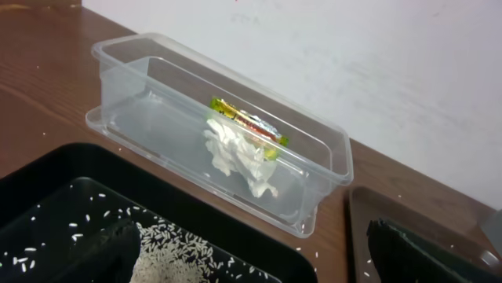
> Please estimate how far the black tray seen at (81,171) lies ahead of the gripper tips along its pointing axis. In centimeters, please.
14.9 cm
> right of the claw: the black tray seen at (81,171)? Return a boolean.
false
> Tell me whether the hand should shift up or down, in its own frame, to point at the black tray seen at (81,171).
down
